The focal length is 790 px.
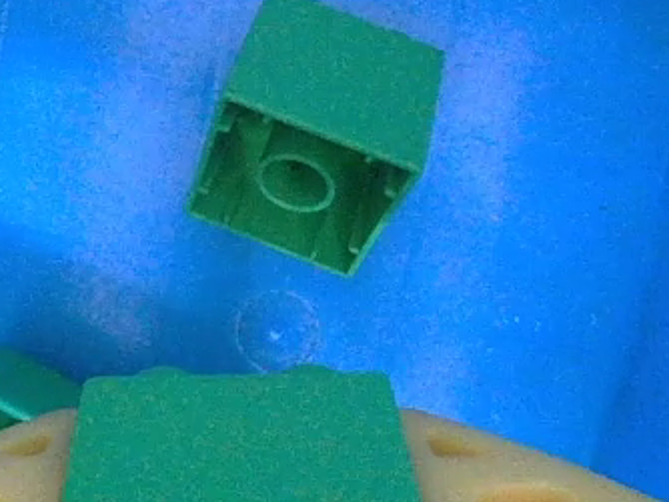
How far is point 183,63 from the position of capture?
0.458 feet

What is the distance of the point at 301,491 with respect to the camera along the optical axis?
7.1 cm

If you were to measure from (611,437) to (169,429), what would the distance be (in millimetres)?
105

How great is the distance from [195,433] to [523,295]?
0.091m

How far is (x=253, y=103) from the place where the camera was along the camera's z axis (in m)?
0.113

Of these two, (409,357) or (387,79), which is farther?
(409,357)

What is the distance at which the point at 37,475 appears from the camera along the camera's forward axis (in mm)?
74

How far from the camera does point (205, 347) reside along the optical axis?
0.492 ft

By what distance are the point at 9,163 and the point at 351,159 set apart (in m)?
0.065

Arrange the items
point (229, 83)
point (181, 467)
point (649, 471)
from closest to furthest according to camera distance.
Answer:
point (181, 467) → point (229, 83) → point (649, 471)

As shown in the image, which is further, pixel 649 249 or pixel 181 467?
pixel 649 249

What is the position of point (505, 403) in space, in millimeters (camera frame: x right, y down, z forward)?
(31, 28, 155)

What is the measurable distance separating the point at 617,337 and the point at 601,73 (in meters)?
0.048

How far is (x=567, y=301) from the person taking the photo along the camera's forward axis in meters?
0.152

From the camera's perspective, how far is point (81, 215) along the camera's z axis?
14.4 centimetres

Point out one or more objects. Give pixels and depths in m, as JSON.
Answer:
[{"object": "green brick", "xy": [235, 493], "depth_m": 0.070}]

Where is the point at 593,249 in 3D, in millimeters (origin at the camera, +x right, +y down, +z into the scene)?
(46, -1, 151)

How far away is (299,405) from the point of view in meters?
0.078
